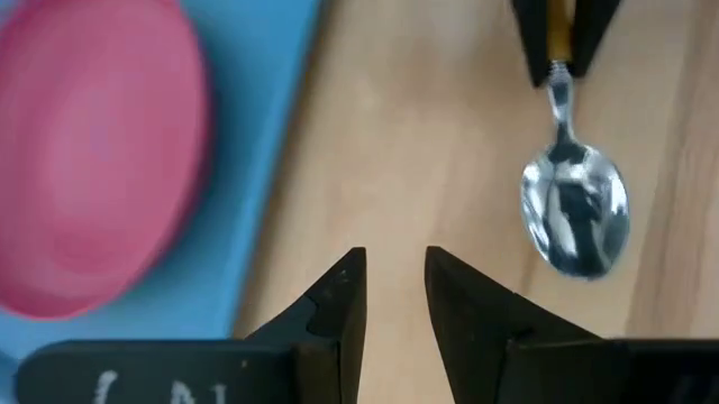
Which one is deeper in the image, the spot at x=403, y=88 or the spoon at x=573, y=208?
spot at x=403, y=88
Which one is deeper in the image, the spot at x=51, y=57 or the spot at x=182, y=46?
spot at x=51, y=57
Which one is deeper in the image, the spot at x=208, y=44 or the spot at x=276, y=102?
spot at x=208, y=44
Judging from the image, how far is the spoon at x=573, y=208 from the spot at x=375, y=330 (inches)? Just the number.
4.5
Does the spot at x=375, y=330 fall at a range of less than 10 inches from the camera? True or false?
True.
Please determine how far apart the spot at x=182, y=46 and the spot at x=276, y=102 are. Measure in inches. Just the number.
3.6
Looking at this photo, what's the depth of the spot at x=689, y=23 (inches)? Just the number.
6.5
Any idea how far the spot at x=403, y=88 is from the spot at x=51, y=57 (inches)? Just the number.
11.6
